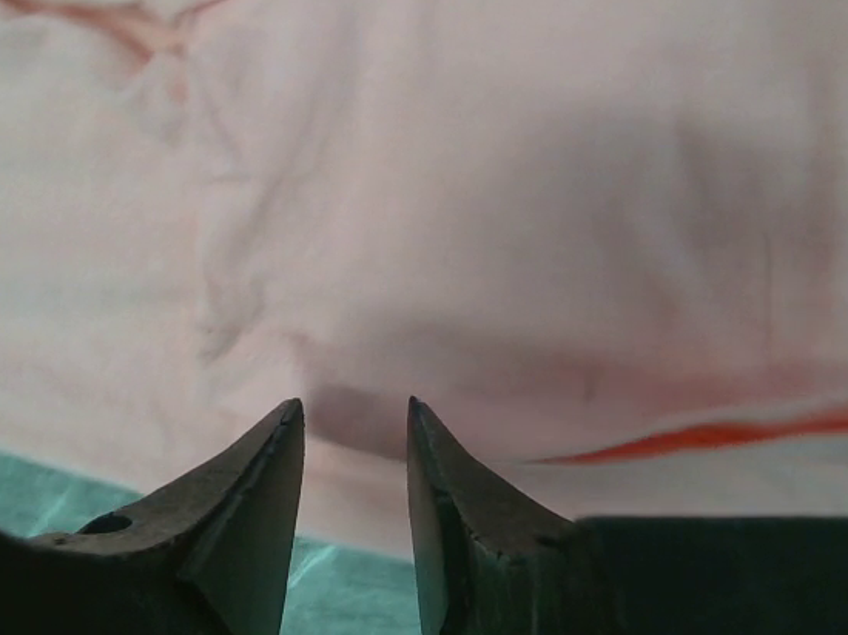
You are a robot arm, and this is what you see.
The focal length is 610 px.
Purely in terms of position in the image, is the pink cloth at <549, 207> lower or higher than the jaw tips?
higher
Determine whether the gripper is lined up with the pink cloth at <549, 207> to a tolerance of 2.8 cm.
no
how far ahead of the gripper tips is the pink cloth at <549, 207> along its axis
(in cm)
4.1
